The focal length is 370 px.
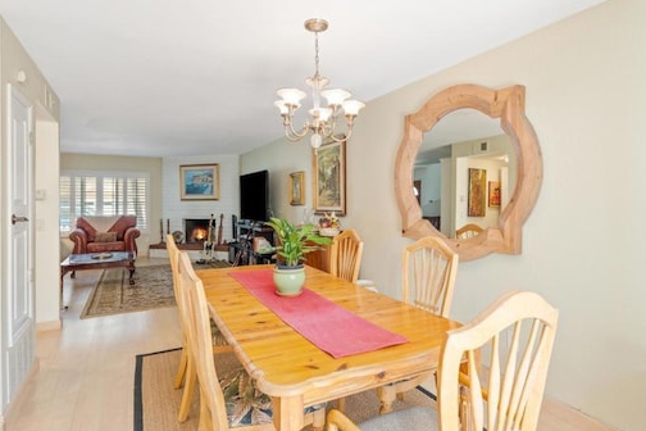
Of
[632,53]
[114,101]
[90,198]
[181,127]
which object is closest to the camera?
[632,53]

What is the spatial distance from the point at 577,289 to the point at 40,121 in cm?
457

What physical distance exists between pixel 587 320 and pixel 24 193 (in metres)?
3.62

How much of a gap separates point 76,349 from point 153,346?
2.06ft

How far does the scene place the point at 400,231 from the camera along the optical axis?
3.41 meters

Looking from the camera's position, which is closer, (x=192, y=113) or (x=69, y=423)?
(x=69, y=423)

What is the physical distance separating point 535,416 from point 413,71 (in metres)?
2.61

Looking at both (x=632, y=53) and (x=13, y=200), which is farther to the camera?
(x=13, y=200)

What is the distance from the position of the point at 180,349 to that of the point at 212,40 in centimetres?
248

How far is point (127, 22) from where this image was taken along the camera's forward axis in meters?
2.16

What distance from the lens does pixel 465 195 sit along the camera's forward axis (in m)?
2.76

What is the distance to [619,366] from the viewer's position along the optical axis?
1939 mm

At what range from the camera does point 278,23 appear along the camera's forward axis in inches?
85.9

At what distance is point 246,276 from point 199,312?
1.29 metres

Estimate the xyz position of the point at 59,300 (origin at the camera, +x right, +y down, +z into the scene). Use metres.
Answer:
(-2.65, 0.85, 3.79)

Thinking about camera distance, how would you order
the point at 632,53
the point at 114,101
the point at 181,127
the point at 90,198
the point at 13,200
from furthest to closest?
the point at 90,198 > the point at 181,127 > the point at 114,101 > the point at 13,200 > the point at 632,53

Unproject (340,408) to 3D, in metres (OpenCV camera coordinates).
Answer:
(0.10, 1.06, 2.09)

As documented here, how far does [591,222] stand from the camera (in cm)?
204

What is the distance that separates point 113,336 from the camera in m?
3.51

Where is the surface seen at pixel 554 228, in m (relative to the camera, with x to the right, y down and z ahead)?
(1.38, 0.08, 2.21)

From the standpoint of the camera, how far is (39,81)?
2915 millimetres

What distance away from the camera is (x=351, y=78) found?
3185 mm

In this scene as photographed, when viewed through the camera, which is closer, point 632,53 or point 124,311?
point 632,53
